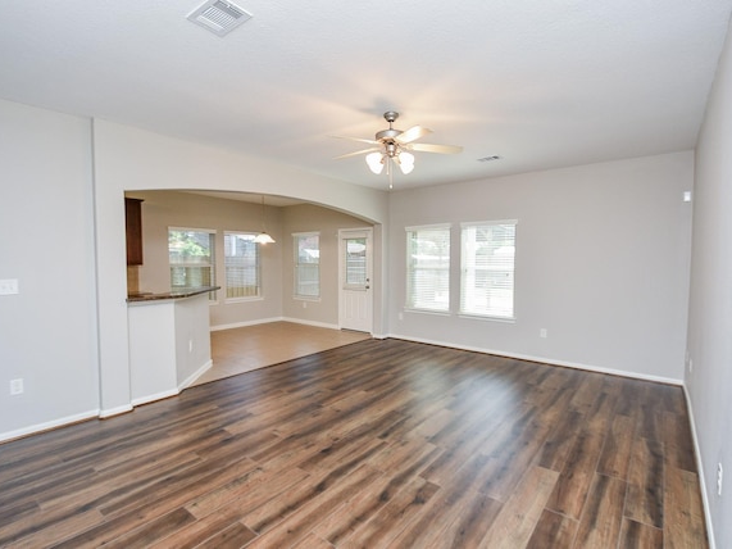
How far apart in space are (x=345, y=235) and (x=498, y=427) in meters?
5.23

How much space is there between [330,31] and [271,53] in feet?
1.48

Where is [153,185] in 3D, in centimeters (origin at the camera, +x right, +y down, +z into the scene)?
(-215, -91, 376)

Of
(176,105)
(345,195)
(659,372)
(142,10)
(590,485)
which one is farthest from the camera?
(345,195)

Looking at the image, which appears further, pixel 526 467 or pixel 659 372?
pixel 659 372

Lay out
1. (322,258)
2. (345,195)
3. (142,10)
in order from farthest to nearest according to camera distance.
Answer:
(322,258) > (345,195) > (142,10)

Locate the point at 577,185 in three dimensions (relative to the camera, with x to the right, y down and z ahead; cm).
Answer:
(283, -119, 464)

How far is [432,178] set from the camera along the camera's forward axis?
5497mm

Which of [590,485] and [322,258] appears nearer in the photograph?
[590,485]

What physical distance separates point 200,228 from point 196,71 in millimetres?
5354

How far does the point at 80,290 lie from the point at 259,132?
7.29 ft

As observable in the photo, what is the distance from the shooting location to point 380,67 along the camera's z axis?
2357 mm

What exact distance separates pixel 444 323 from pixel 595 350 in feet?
7.31

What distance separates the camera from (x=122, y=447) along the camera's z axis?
2.92 metres

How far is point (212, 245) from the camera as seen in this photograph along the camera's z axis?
302 inches

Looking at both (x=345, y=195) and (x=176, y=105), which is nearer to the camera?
(x=176, y=105)

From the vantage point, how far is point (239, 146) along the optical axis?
4.12m

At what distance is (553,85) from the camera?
251 centimetres

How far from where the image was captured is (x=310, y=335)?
7.13 metres

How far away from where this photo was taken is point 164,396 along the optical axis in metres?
3.90

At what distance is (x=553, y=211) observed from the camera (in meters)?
4.85

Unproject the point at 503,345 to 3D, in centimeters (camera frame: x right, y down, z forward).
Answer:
(210, 108, 535)

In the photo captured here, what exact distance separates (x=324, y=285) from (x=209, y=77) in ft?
18.7
